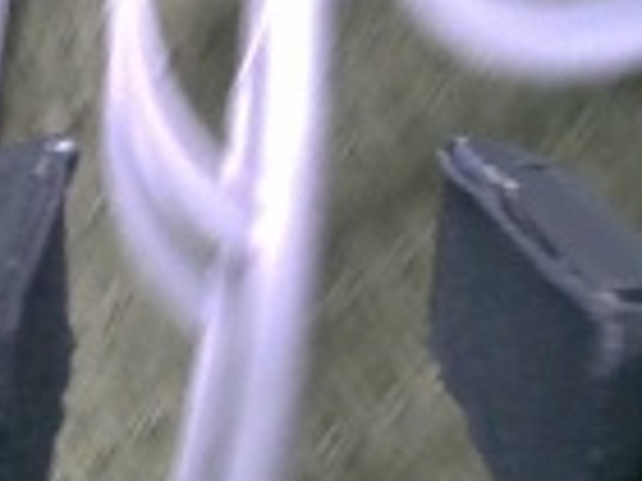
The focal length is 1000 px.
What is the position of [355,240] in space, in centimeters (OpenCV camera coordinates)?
(0.7, 0.0, 22.8)

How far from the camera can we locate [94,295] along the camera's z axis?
222 millimetres

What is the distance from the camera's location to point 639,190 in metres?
0.228

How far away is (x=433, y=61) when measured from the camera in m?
0.240

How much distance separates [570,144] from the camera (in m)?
0.232

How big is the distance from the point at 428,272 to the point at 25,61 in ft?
0.367

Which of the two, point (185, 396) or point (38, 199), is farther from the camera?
point (185, 396)

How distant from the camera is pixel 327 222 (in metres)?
0.230

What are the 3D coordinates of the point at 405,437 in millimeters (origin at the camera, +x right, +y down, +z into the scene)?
(16, 40, 213)

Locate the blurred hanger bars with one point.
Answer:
(259, 71)

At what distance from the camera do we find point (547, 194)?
0.095 meters

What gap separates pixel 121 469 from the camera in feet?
0.687

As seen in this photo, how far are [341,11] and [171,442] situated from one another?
0.111 metres

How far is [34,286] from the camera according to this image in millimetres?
80

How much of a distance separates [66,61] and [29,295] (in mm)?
175

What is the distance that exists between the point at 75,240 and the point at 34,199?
5.52 inches
